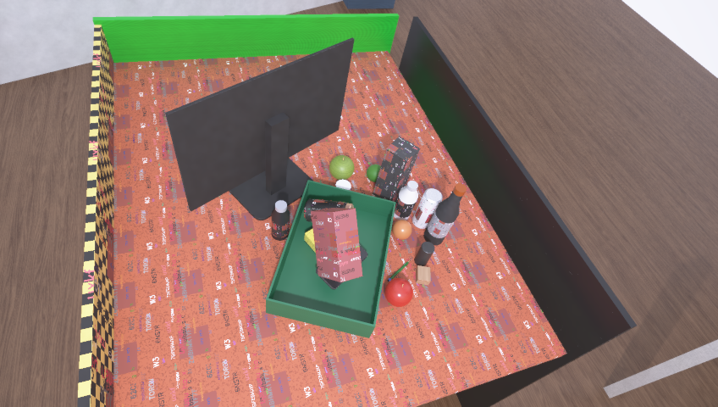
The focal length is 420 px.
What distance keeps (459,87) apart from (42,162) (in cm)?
221.3

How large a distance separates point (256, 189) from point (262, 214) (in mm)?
90

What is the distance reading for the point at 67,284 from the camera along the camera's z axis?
1905mm

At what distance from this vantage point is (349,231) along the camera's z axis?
3.192 feet

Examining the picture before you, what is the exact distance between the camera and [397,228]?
3.901 ft

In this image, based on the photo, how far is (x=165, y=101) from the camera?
1.404m

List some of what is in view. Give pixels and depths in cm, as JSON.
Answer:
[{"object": "cylinder", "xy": [424, 253], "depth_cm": 112.9}, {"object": "bottle", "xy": [444, 216], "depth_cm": 112.5}, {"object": "box", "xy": [395, 169], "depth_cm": 118.1}]

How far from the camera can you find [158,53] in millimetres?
1502

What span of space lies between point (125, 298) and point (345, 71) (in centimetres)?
78.6

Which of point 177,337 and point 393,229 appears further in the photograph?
point 393,229

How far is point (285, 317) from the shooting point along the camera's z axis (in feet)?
3.366

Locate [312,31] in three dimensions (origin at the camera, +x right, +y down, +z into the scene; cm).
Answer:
(-17.8, -66.2, 162.6)

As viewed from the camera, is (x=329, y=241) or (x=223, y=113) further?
(x=329, y=241)

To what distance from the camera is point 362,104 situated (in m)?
1.566

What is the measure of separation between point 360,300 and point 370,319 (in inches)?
2.15

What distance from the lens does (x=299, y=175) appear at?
1.293m

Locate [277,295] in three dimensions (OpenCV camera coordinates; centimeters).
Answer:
(-20.5, 23.0, 105.5)

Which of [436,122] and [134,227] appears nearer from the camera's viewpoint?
[134,227]
